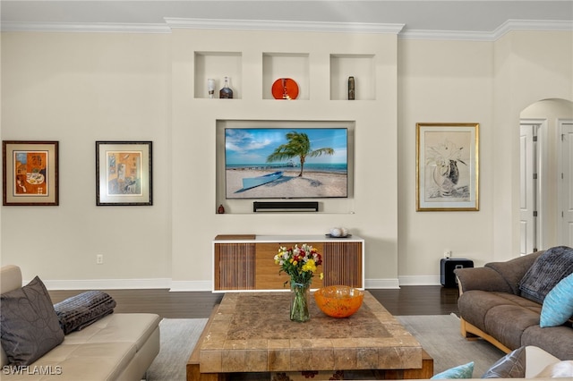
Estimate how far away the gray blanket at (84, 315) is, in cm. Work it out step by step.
Opposite edges: (59, 322), (114, 299)
True size ≈ 36.3 cm
Size in pixels = √((114 − 59)² + (322 − 299)²) = 60 px
Focal length ≈ 380 px
Depth = focal length × true size / size in pixels = 380 × 36.3 / 60 = 229.9 cm
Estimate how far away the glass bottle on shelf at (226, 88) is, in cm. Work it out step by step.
Opposite edges: (226, 76), (226, 99)
True size ≈ 28.9 cm
Size in pixels = 99 − 76 = 23 px
Depth = focal length × true size / size in pixels = 380 × 28.9 / 23 = 477.5 cm
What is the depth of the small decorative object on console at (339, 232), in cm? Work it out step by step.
Opposite edges: (325, 234), (351, 234)
True size ≈ 31.1 cm
Size in pixels = 351 − 325 = 26 px
Depth = focal length × true size / size in pixels = 380 × 31.1 / 26 = 454.5 cm
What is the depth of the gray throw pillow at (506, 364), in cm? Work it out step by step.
Opposite edges: (481, 376), (524, 376)
True size ≈ 13.4 cm
Size in pixels = 524 − 481 = 43 px
Depth = focal length × true size / size in pixels = 380 × 13.4 / 43 = 118.4 cm
